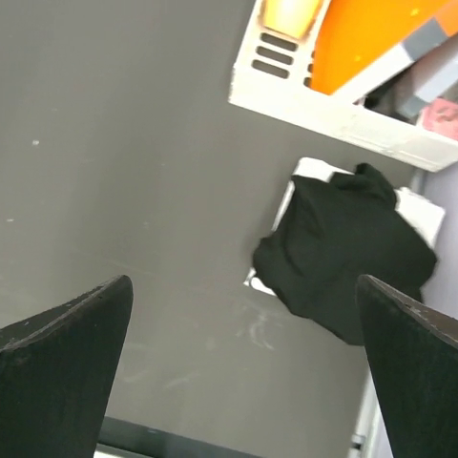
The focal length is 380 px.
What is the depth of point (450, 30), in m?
0.33
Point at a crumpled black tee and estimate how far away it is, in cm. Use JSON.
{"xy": [343, 253], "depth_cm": 43.1}
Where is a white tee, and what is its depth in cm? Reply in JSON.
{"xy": [425, 215], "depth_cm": 50.9}
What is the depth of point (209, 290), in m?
0.49
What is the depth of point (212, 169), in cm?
51.6
